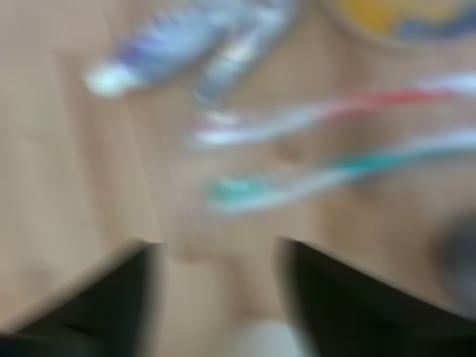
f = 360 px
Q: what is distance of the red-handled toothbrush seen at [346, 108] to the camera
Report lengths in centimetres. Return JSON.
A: {"value_cm": 20.6}
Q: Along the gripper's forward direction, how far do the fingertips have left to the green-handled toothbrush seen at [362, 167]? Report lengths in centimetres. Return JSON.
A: {"value_cm": 10.0}
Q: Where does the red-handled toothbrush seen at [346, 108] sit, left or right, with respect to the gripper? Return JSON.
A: {"value": "right"}
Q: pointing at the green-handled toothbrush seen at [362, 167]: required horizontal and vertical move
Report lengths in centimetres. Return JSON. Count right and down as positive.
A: {"right_cm": 8.4, "down_cm": -0.2}
